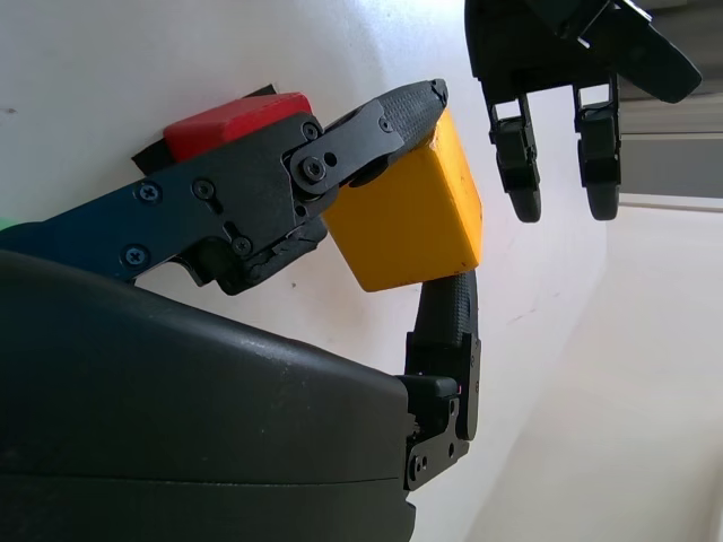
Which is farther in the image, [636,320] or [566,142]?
[636,320]

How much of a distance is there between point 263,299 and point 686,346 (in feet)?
2.838

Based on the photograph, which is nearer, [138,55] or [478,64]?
[138,55]

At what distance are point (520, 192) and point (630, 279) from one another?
2.390 ft

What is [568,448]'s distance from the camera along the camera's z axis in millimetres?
737

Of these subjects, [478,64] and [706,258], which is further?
[706,258]

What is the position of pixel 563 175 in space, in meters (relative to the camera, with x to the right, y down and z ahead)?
(0.270, -0.135, 0.620)

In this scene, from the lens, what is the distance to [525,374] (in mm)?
654

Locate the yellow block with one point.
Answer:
(414, 213)

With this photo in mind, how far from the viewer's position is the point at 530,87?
28.1 centimetres

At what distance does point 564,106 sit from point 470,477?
1.612 feet

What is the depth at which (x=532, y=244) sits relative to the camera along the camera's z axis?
58.1cm

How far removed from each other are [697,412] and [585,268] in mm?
300

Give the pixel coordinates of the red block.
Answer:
(231, 121)

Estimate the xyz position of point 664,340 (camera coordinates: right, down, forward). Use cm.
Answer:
(55.4, 12.9, 83.0)

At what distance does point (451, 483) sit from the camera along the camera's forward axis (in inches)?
20.28

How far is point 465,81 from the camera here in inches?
15.18

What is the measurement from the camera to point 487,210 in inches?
18.28

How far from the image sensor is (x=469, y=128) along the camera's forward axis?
1.325ft
